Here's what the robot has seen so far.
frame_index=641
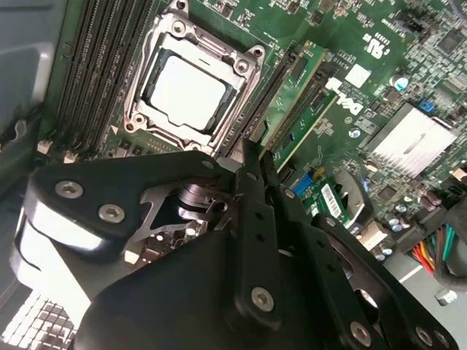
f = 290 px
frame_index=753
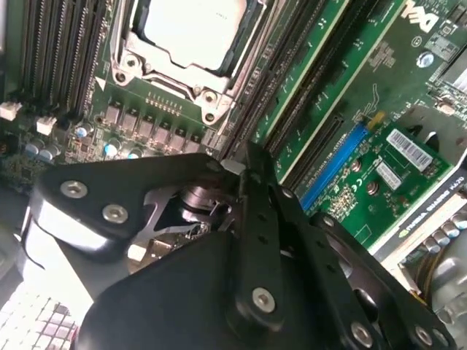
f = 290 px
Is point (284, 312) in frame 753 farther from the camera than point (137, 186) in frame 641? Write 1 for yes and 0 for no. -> 0
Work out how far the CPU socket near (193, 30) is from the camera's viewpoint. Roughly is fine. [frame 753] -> 6 inches
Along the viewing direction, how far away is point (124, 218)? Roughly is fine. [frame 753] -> 3 inches
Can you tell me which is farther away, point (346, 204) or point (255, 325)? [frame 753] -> Point (346, 204)
